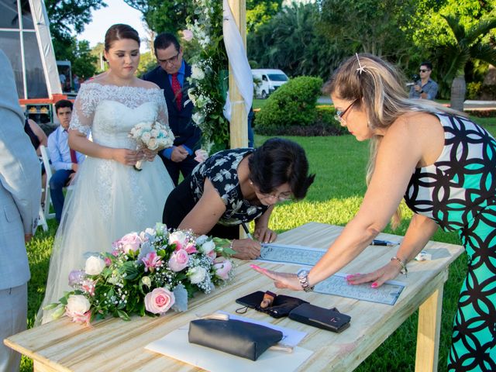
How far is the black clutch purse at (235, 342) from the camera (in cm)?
165.0
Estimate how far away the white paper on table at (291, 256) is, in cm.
274.6
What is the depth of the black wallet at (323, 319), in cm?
189.3
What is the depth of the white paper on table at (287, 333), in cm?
179.7
